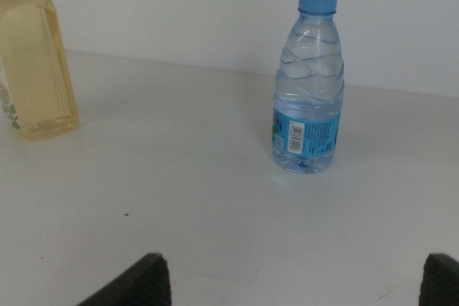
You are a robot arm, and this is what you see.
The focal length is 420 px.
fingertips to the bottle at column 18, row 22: Left: 234 millimetres, then up: 62 millimetres, then forward: 295 millimetres.
